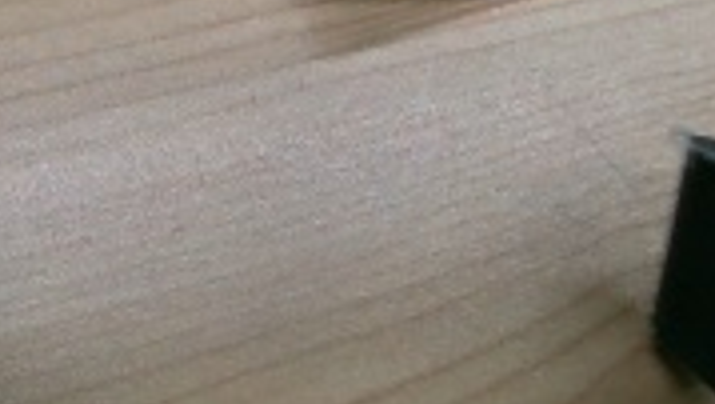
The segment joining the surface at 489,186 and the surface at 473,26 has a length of 0.024 m.
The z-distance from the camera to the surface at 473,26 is 0.123 m.
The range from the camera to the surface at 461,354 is 0.105 m.
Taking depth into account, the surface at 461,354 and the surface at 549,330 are 0.011 m apart.
